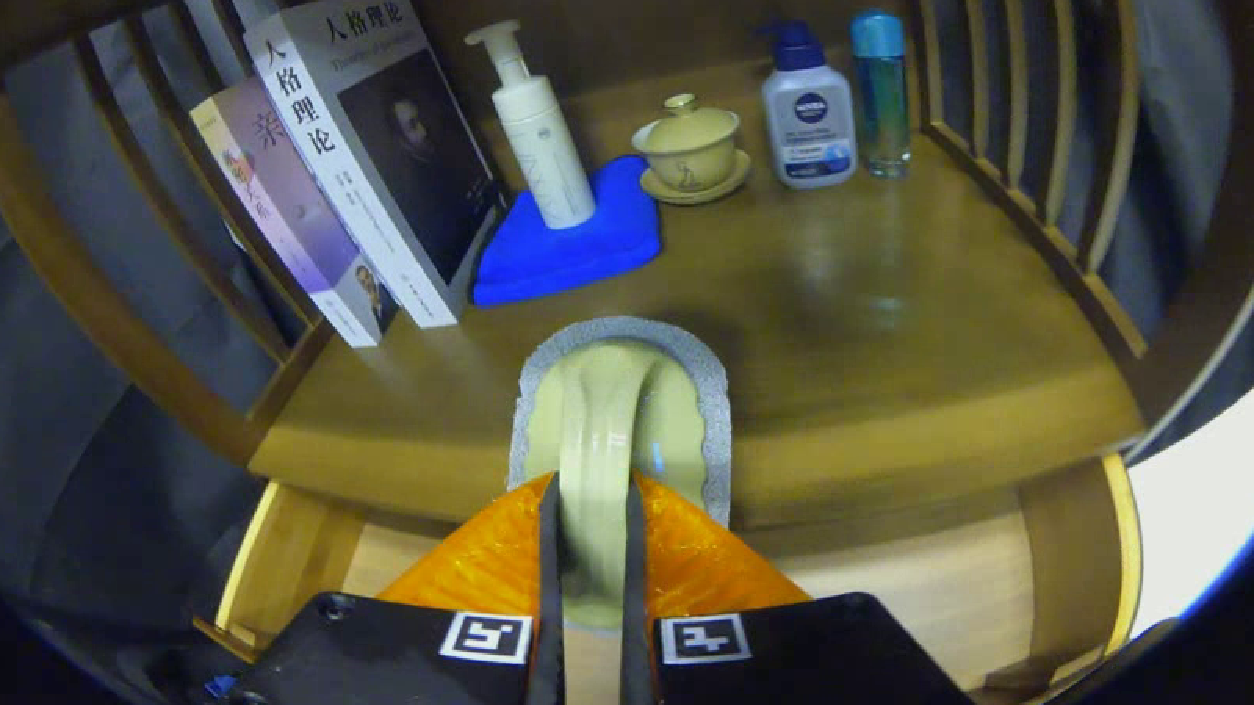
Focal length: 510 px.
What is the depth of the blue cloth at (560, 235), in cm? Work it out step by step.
True size ≈ 13.0 cm
Edges: (480, 262), (654, 204)
Size in pixels = sqrt((654 - 480)^2 + (262 - 204)^2) = 183 px
Distance = focal length * true size / size in pixels = 510 * 13.0 / 183 = 36.2 cm
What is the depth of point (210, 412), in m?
0.252
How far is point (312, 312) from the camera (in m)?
0.366
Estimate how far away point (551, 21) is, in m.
0.367
